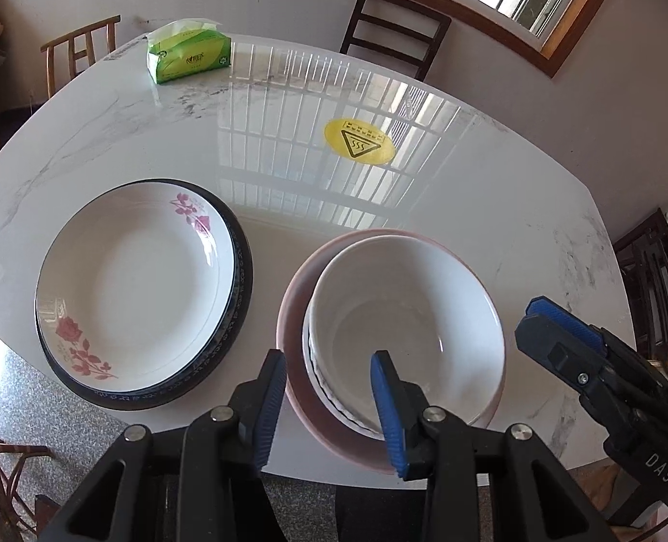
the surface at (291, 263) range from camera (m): 0.250
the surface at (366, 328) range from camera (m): 0.181
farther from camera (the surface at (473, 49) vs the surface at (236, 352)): surface at (473, 49)
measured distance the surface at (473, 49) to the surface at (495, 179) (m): 0.847
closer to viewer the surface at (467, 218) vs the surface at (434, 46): surface at (467, 218)
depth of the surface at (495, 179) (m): 0.410
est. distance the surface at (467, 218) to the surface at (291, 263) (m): 0.230
